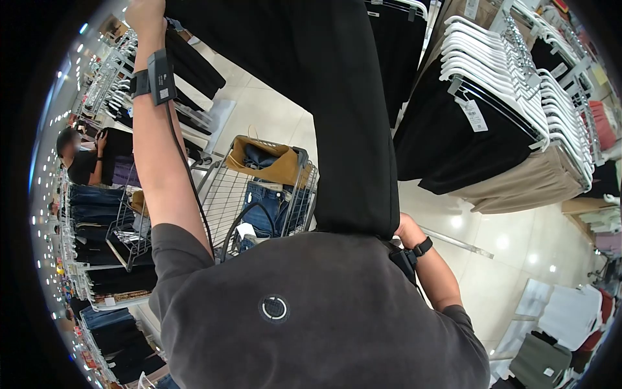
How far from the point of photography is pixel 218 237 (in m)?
0.897

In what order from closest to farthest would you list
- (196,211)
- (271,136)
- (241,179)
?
1. (196,211)
2. (241,179)
3. (271,136)

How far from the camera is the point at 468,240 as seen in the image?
151.7cm

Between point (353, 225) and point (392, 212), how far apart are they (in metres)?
0.085

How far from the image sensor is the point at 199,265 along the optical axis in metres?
0.169

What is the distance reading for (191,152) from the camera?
55.99 inches

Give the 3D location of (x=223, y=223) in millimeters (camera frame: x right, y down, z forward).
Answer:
(-573, 114, 917)

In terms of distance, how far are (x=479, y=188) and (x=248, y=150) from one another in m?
1.287

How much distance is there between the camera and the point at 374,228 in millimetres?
396

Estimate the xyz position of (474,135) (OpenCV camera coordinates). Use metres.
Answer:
(0.412, -0.192, 0.448)

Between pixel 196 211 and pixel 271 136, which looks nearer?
pixel 196 211

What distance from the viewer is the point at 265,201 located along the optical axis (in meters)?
0.916

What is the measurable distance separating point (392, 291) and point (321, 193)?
0.258 meters

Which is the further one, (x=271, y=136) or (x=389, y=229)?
(x=271, y=136)

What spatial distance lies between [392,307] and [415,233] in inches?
9.11

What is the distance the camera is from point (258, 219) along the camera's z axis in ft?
3.026

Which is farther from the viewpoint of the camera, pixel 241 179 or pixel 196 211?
pixel 241 179

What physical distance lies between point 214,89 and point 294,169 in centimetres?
136.0

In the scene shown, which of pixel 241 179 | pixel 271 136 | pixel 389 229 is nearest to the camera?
pixel 389 229

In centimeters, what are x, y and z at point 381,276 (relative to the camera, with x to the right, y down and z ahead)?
(7.4, 11.7, 28.7)

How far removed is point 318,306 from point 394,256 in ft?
0.776

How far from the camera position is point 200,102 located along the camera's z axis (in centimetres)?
122.9

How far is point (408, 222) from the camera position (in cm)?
41.4
